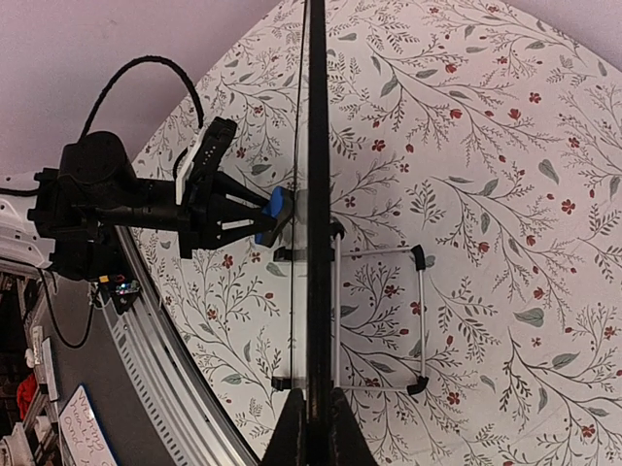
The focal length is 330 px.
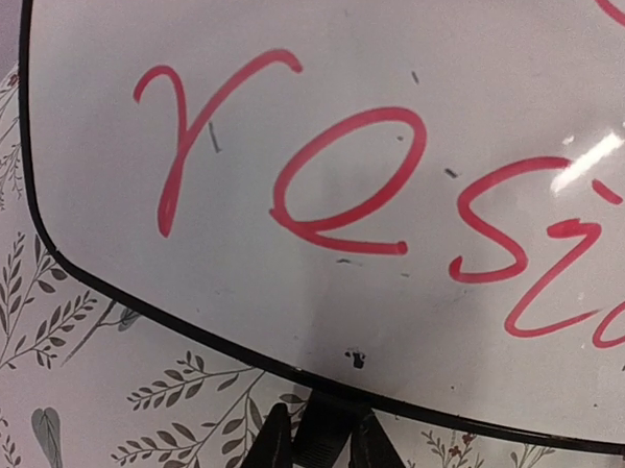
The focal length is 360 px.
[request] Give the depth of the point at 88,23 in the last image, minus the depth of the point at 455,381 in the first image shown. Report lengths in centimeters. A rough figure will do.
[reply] -23 cm.
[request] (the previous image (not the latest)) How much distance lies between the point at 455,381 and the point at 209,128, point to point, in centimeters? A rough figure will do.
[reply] Around 35 cm.
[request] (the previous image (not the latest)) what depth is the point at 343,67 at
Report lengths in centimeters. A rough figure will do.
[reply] Around 44 cm.
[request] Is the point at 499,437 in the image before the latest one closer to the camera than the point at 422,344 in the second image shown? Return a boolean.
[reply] False
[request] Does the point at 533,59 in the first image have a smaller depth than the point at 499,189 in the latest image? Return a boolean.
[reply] False
